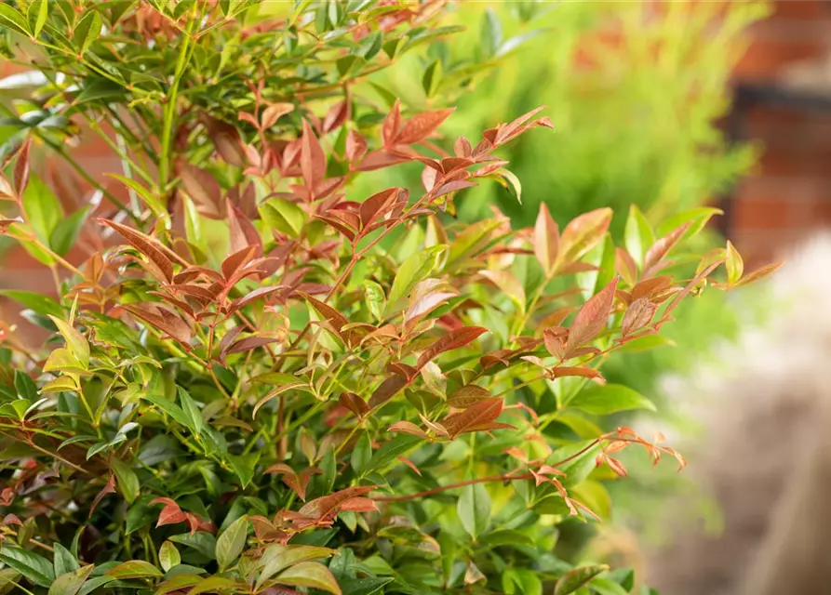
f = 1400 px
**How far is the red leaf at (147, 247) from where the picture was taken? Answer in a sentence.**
The red leaf at (147, 247) lies at roughly 610 mm from the camera.

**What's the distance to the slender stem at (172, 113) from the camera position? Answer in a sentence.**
The camera sees the slender stem at (172, 113) at a depth of 720 mm.

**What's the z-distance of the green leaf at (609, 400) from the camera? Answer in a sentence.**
From the viewpoint of this photo, the green leaf at (609, 400) is 766 mm away.

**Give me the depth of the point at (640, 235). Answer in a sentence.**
The point at (640, 235) appears at a camera distance of 770 mm.

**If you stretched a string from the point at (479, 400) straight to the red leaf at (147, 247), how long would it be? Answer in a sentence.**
The distance from the point at (479, 400) to the red leaf at (147, 247) is 167 mm.

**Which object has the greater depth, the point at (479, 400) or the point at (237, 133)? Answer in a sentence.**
Depth comparison of the point at (479, 400) and the point at (237, 133): the farther is the point at (237, 133).

